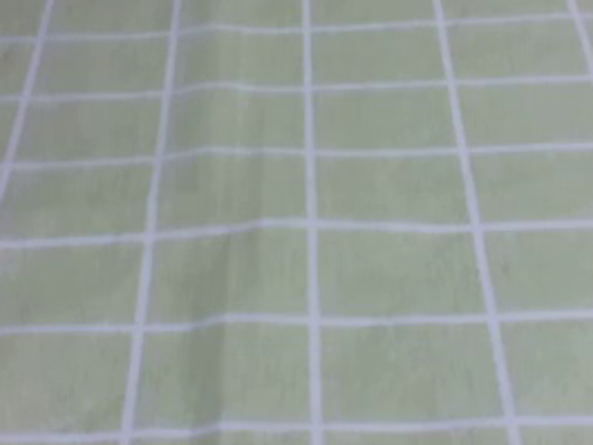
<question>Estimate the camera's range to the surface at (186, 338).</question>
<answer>approximately 36.1 cm</answer>
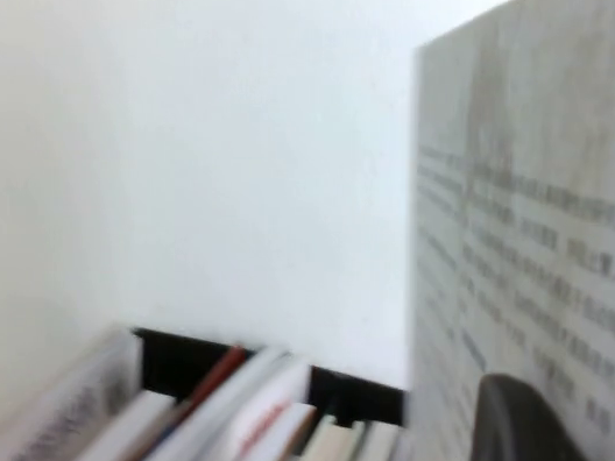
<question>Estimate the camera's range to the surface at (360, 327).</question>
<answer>approximately 47.5 cm</answer>
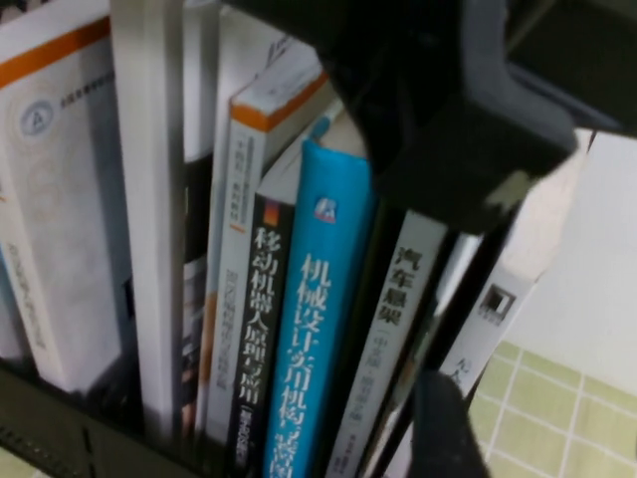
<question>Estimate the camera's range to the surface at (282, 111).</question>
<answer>approximately 18.8 cm</answer>
